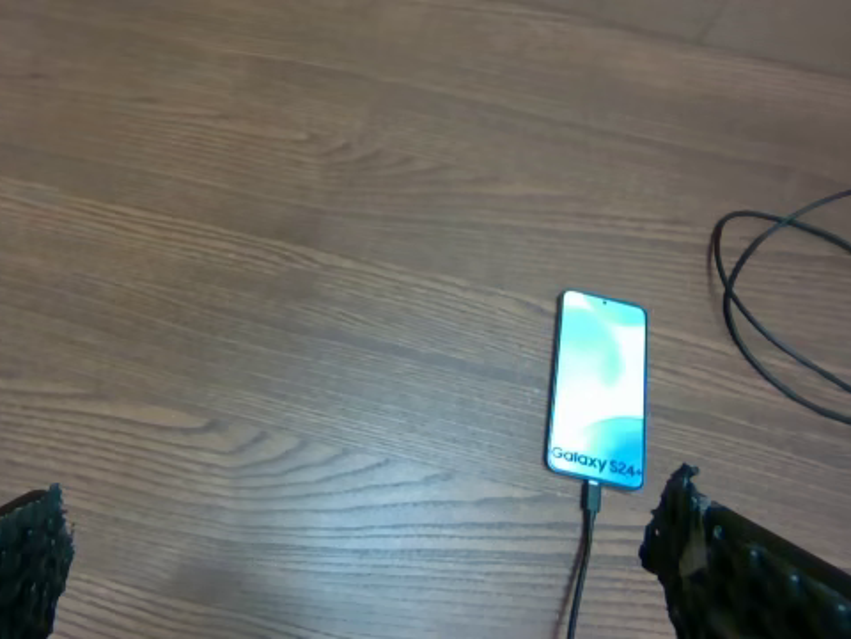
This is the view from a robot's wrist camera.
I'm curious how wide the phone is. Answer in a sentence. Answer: A gripper closing on the phone needs an opening of about 7.7 centimetres.
